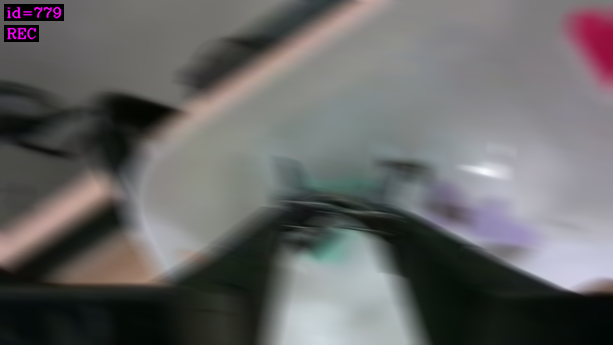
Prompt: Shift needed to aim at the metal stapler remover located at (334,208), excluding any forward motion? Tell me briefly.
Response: About 0.2 cm left and 1.2 cm up.

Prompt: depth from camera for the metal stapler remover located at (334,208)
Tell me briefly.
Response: About 9.7 cm.

